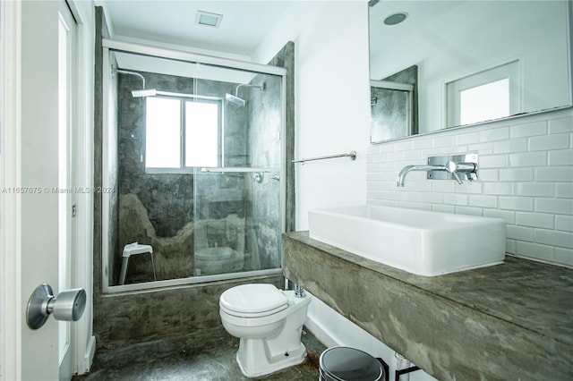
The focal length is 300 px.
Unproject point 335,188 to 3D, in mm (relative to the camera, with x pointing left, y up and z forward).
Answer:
(-330, 15, 2027)

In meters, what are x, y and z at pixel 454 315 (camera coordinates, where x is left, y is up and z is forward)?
(-0.38, -0.28, 0.67)

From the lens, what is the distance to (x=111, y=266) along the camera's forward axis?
7.43 ft

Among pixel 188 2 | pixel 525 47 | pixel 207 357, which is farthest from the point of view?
pixel 188 2

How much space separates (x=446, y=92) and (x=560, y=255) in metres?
0.74

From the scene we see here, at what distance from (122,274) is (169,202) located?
36.1 inches

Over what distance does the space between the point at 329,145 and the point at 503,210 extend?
120cm

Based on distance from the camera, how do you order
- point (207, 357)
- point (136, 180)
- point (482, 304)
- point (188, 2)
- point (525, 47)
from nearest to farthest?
point (482, 304), point (525, 47), point (207, 357), point (188, 2), point (136, 180)

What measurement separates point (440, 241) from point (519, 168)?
1.51 feet

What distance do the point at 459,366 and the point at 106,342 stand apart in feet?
7.23

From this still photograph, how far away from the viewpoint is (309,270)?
4.19ft

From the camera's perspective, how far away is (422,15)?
139 cm

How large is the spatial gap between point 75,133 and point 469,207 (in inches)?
81.8

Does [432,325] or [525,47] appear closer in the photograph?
[432,325]

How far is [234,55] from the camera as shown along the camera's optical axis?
3.54m

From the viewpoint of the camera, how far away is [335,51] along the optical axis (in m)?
2.01

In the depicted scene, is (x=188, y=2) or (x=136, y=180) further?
(x=136, y=180)

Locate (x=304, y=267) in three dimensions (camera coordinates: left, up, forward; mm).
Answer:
(-80, -339, 1312)

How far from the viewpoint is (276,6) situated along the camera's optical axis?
2602 mm

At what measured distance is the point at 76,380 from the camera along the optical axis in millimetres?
1729

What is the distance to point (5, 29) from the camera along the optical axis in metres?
0.41

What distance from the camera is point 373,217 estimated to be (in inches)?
60.8
